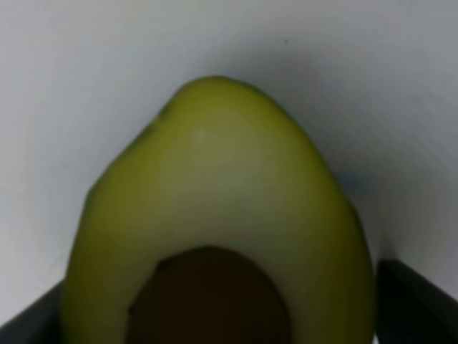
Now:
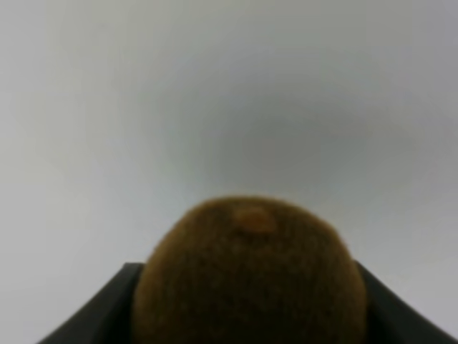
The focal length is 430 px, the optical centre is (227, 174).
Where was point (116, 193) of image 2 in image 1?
out of view
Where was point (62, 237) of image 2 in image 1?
out of view
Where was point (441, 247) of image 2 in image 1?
out of view
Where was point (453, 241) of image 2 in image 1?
out of view
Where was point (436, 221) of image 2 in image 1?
out of view
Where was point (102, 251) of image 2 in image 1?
out of view
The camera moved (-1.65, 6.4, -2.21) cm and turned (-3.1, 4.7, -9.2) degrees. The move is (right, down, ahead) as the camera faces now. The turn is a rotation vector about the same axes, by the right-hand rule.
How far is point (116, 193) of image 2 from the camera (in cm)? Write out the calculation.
Match in image 1: out of view, so can't triangulate
Estimated depth ≈ 18.1 cm
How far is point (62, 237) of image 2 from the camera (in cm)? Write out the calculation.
Match in image 1: out of view, so can't triangulate
Estimated depth ≈ 18.9 cm
